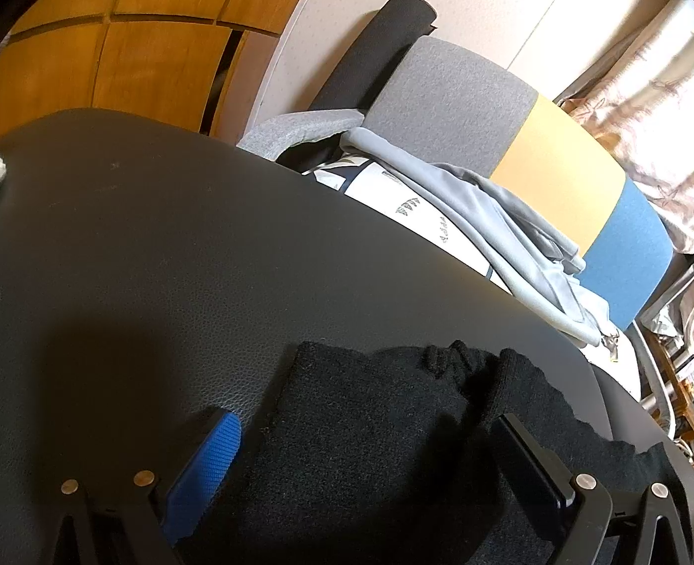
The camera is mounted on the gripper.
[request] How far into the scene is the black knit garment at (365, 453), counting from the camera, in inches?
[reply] Roughly 4.1 inches from the viewpoint.
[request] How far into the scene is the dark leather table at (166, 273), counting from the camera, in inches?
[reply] Roughly 5.8 inches from the viewpoint.
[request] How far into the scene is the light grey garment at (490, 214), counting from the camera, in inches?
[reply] Roughly 23.6 inches from the viewpoint.
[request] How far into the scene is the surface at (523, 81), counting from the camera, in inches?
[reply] Roughly 23.7 inches from the viewpoint.
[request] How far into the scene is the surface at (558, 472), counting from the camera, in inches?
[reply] Roughly 2.3 inches from the viewpoint.
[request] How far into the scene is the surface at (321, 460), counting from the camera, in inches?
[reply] Roughly 3.9 inches from the viewpoint.
